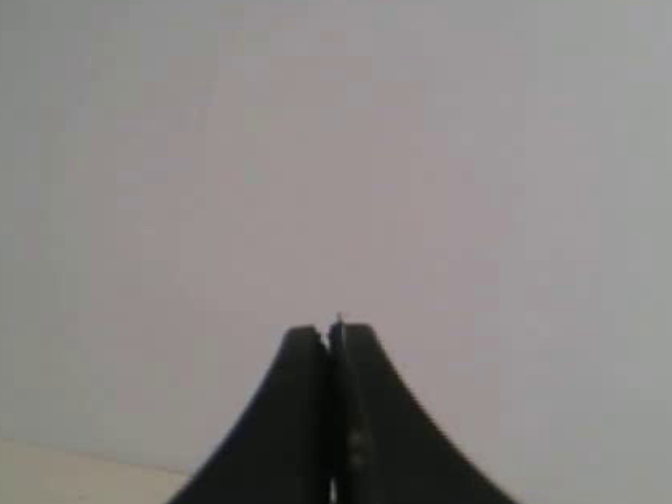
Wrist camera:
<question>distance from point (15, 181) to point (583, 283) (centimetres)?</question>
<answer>48.9 cm</answer>
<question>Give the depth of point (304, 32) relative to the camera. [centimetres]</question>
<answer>61.0 cm</answer>
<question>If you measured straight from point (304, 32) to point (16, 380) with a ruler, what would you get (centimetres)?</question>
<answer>37.2 cm</answer>
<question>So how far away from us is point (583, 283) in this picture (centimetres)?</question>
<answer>71.0 cm</answer>
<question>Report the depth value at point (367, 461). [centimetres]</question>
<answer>8.2 cm</answer>
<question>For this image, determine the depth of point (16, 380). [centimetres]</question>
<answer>66.4 cm</answer>
